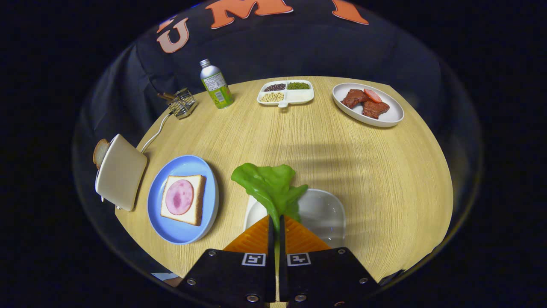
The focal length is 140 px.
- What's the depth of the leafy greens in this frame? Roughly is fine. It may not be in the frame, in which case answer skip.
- 165 mm
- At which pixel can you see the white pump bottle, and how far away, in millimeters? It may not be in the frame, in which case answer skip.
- skip
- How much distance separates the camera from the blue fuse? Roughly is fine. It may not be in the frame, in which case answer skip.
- skip
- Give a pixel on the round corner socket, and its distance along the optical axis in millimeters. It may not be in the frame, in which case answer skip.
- skip
